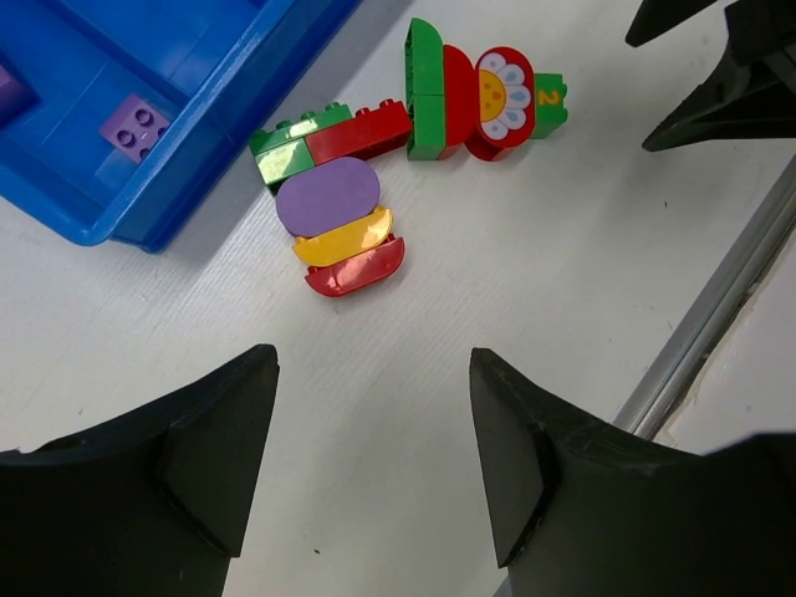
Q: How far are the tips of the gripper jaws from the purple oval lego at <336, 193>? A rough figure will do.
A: The fingertips are 17 centimeters from the purple oval lego at <336, 193>.
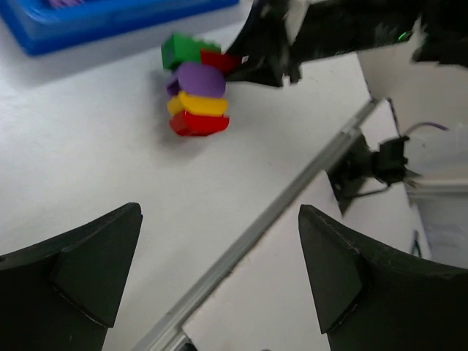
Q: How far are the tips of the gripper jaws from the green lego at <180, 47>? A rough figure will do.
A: The fingertips are 22 centimeters from the green lego at <180, 47>.
